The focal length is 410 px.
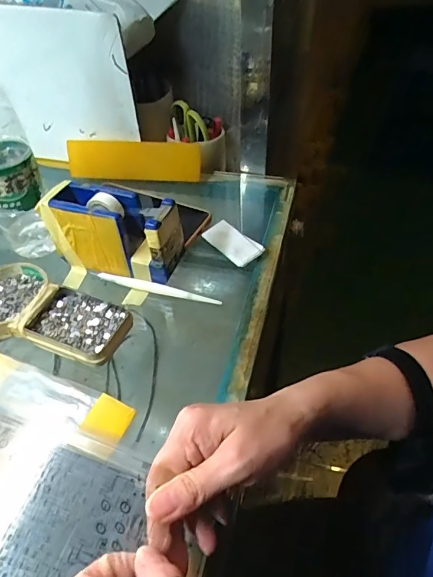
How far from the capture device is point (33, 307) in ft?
1.280

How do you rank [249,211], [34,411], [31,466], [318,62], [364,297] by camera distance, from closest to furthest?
[31,466], [34,411], [249,211], [318,62], [364,297]

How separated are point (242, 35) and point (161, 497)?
51.0 cm

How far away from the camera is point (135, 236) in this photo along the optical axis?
43.9 centimetres

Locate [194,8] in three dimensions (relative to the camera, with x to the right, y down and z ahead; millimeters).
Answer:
(-30, -374, 548)

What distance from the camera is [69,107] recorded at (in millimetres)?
563

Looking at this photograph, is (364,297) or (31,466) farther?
(364,297)

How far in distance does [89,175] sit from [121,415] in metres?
0.390

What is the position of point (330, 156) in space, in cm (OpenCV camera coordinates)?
(34.2, -39.5, 123.1)

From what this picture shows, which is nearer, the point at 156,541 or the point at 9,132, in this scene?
the point at 156,541

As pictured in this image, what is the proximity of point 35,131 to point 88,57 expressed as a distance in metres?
0.158

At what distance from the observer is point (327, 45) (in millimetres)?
693

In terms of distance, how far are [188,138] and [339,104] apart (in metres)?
0.578

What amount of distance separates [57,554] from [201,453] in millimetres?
110

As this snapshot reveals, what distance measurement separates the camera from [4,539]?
10.19 inches

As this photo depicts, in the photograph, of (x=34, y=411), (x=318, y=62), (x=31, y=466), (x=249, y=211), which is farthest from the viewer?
(x=318, y=62)

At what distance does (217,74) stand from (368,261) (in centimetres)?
145.8

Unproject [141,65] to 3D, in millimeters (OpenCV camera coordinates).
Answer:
(-118, -351, 647)

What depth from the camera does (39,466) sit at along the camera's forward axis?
29.3 centimetres

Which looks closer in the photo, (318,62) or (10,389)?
(10,389)

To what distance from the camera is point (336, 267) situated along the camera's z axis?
1.767 meters

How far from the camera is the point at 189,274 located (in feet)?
2.203

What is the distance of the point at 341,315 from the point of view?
1815 millimetres
